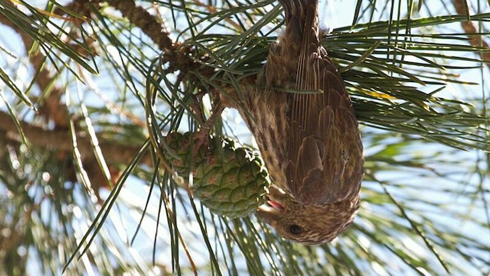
Q: What's the end-to-end length of the green pine cone near [220, 174]?
A: 4.7 cm.
